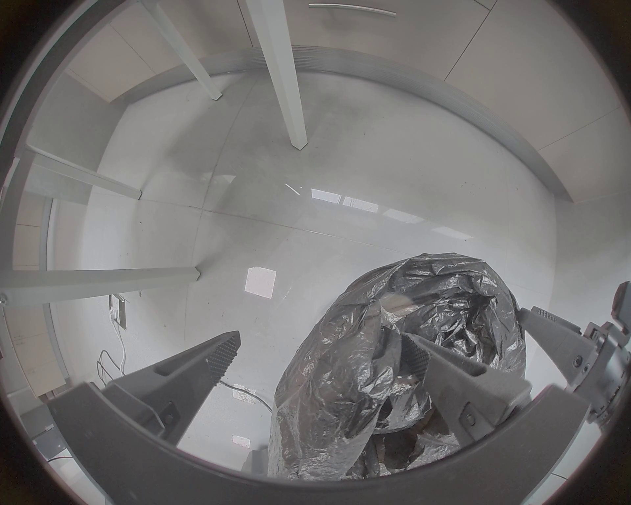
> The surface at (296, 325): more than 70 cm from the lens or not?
No.
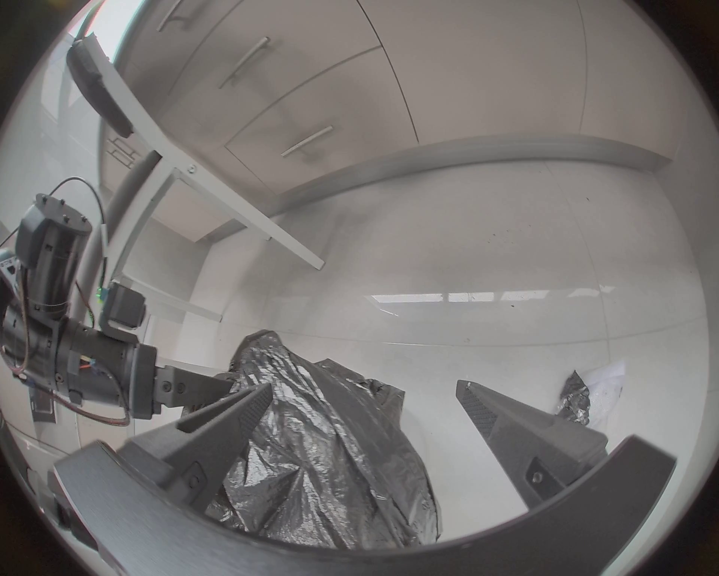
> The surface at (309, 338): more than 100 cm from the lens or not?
No.
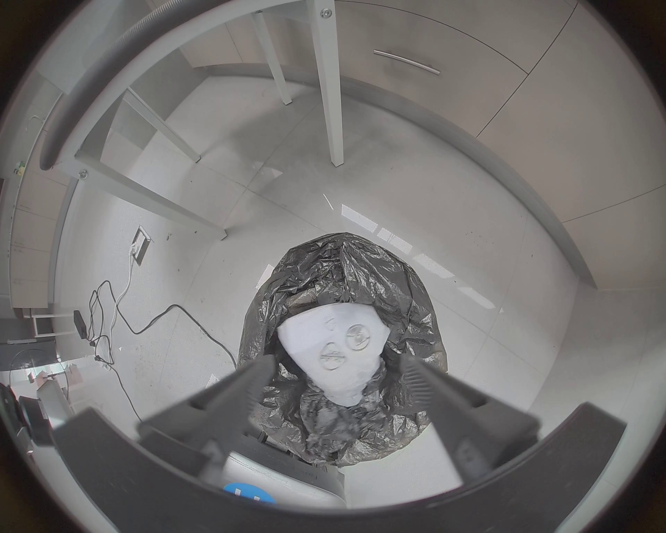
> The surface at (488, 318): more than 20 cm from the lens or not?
Yes.
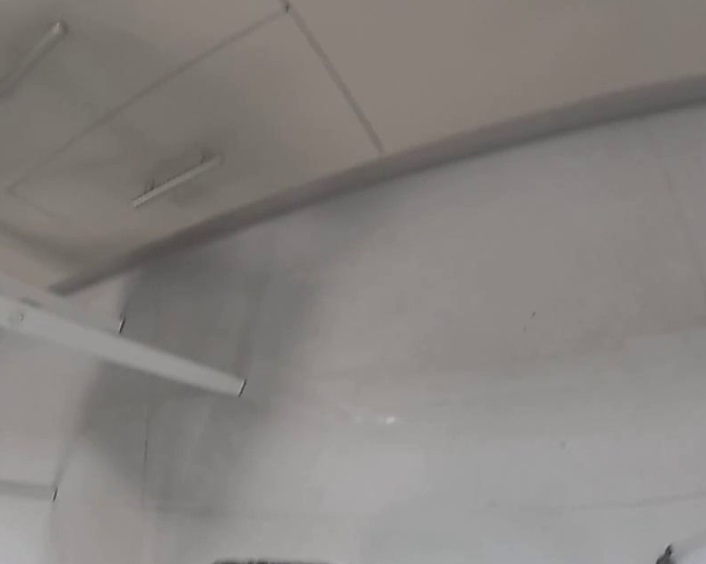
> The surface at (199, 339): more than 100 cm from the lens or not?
No.
